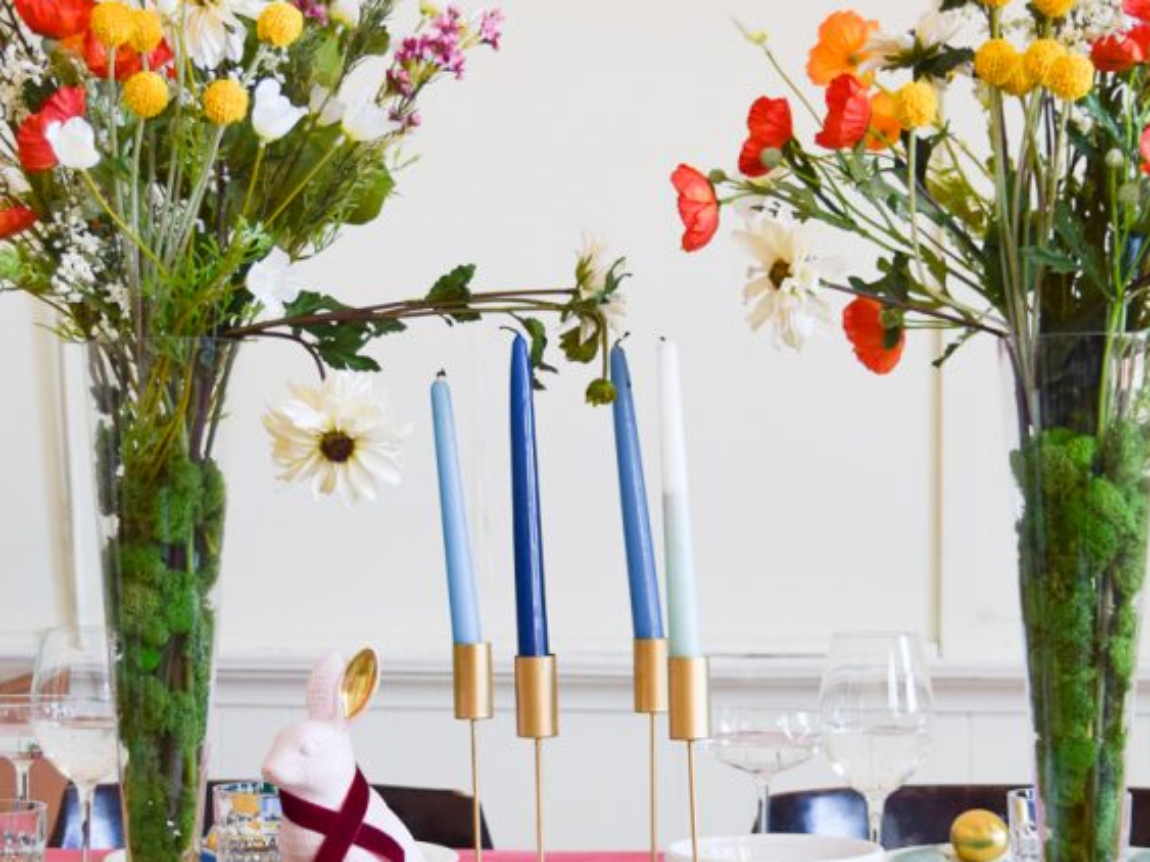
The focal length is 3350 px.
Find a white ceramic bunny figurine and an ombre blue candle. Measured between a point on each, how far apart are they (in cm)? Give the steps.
White ceramic bunny figurine: at (352, 820), depth ≈ 238.2 cm
Ombre blue candle: at (528, 509), depth ≈ 237.0 cm
Difference in the image plane ≈ 25.3 cm
Depth difference = 238.2 − 237.0 = 1.2 cm
Straight-line distance = √(difference in the image plane² + depth difference²) = √(25.3² + 1.2²) = 25.3 cm
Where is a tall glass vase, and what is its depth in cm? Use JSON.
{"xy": [1081, 591], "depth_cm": 245.1}
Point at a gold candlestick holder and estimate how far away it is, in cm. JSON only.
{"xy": [540, 728], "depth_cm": 233.7}
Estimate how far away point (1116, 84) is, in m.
2.449
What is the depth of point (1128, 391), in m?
2.449
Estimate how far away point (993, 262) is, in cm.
252.4
